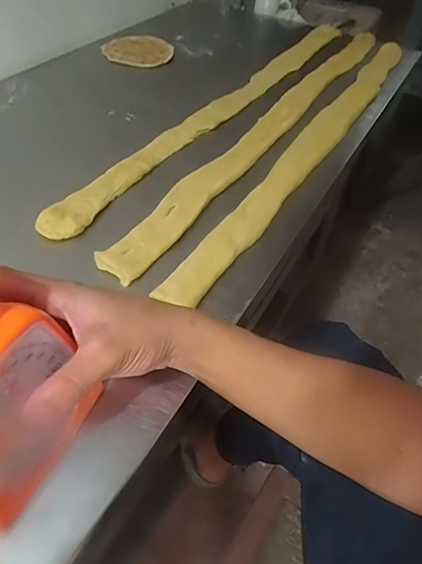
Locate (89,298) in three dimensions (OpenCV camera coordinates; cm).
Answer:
(-8.9, 1.2, 32.0)

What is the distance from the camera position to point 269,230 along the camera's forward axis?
0.534 m

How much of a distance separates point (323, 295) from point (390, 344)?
10.49 inches

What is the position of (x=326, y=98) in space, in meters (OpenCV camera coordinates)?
(0.208, -0.329, 0.783)

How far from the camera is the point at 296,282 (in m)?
1.480

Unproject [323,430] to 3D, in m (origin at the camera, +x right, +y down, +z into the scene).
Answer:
(0.090, 0.118, 0.347)

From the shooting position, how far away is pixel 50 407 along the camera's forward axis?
273 mm

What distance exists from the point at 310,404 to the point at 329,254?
1267 millimetres

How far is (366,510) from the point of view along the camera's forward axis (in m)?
0.423

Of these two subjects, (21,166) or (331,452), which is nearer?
(331,452)

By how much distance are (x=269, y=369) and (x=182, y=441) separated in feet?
2.049

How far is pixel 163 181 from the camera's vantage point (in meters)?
0.607

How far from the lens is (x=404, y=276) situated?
1.622m

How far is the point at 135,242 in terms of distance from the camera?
482 mm

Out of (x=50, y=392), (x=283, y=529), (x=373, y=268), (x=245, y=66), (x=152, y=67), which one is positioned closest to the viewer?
(x=50, y=392)

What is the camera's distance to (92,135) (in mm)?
714

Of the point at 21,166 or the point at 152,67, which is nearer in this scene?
the point at 21,166

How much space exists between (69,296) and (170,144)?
0.389 metres

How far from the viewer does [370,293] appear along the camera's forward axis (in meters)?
1.532

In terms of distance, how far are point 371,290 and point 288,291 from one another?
30.7 cm

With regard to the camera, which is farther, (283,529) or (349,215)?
(349,215)

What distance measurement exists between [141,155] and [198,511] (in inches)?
29.86

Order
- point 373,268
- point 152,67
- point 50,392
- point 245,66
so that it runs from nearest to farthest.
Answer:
point 50,392 → point 152,67 → point 245,66 → point 373,268
